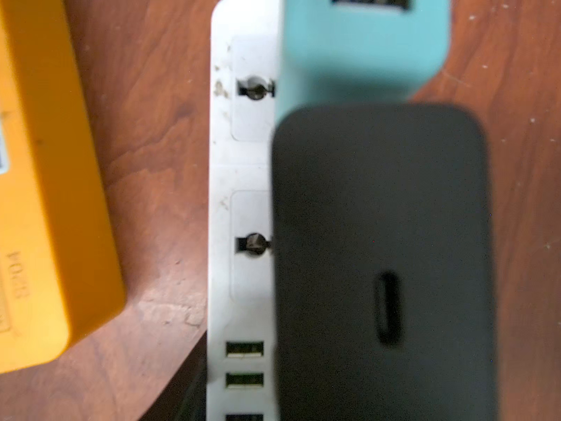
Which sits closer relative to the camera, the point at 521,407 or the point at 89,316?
the point at 89,316

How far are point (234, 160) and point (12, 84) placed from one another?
81mm

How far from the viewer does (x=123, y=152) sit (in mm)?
110

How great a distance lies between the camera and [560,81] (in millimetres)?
114

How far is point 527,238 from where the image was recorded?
4.59 inches

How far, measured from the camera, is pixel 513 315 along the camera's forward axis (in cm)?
11.9

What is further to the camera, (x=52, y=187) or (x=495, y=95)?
(x=495, y=95)

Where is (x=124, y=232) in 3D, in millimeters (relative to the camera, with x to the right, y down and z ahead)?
(-72, 9, 111)

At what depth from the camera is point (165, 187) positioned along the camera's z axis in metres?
0.11

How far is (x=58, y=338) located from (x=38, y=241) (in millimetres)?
32

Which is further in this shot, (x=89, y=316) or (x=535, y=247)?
(x=535, y=247)

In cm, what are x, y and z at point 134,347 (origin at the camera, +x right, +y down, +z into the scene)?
(-6.9, 6.0, 11.3)

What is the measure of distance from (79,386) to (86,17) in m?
0.16

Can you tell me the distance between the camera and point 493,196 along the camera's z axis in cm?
11.5

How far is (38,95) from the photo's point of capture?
88mm

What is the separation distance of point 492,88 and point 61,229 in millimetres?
196

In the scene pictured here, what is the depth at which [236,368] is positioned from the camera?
0.07 meters
